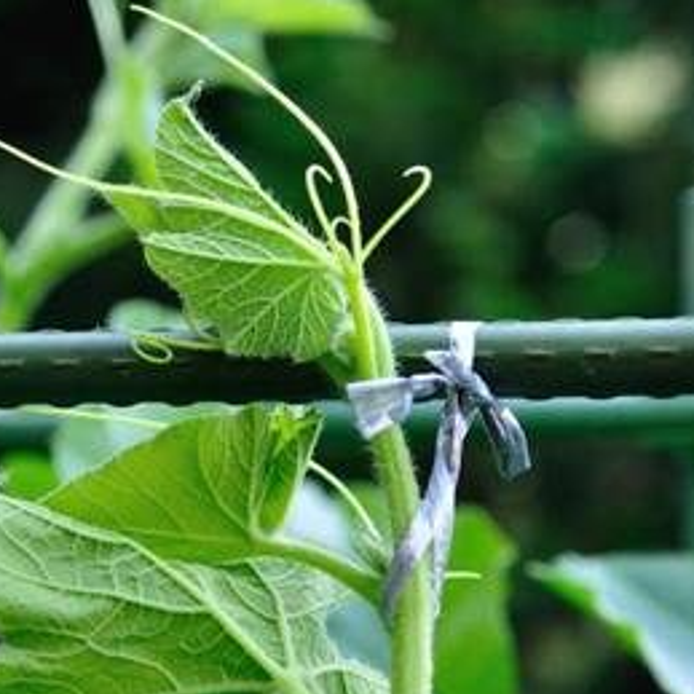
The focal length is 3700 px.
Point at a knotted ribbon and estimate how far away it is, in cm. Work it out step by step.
Pixel: (446, 451)
Endpoints: (392, 614), (456, 322)
Span in pixels = √((456 - 392)² + (614 - 322)²) = 299 px
Physical span ≈ 6.2 cm
Depth = focal length · physical span / span in pixels = 3700 · 6.2 / 299 = 76.7 cm
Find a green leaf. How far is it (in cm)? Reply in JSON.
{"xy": [137, 679], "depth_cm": 78.0}
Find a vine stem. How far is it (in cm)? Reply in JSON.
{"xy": [411, 598], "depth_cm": 75.6}
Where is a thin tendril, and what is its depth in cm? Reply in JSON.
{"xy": [156, 196], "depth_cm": 76.6}
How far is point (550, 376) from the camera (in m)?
0.784
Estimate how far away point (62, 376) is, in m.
0.795
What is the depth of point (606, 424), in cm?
111.3
